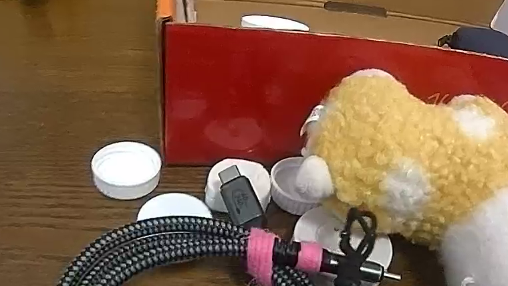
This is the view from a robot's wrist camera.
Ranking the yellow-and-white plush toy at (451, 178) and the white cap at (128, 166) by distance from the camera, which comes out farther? the white cap
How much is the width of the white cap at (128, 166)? 0.029 metres
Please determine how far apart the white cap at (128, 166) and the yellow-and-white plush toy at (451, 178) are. 0.130 metres
